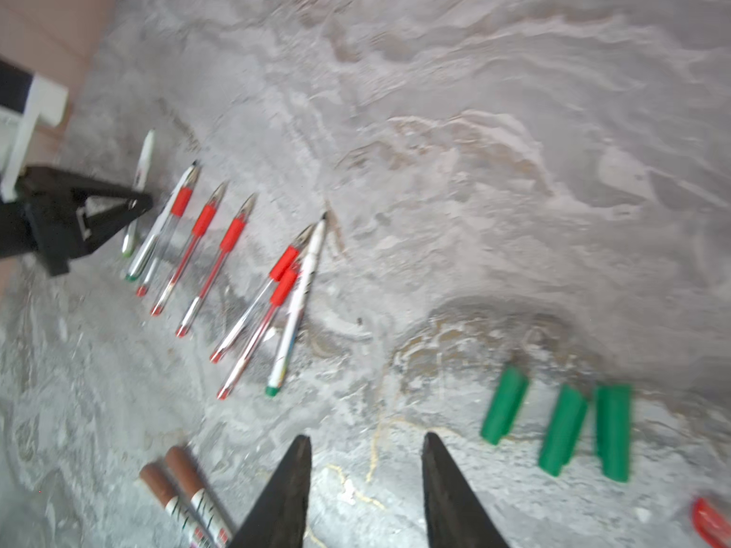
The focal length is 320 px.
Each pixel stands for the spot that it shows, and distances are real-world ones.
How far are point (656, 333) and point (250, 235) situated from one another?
0.946 ft

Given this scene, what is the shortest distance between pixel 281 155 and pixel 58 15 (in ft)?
1.689

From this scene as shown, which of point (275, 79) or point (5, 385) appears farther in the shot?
point (5, 385)

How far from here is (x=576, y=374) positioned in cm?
16.8

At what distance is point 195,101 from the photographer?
36.3cm

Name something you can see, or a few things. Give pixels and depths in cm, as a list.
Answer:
- red cap [713, 525]: 13.7 cm

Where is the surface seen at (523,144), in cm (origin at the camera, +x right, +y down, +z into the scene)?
(10.2, -7.8, 20.2)

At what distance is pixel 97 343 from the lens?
1.150 feet

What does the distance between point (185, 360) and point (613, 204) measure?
0.342 m

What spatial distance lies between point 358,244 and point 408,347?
8.0cm

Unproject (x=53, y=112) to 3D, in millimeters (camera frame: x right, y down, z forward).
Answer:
(-244, -119, 248)

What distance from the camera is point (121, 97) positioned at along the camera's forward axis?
44.0 centimetres

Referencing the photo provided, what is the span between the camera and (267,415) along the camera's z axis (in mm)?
243

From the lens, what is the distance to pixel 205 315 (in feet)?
0.953

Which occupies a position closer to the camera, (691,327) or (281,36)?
(691,327)

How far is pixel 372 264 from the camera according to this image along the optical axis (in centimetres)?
23.1

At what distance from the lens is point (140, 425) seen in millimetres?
298

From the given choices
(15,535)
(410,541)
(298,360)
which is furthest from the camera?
(15,535)
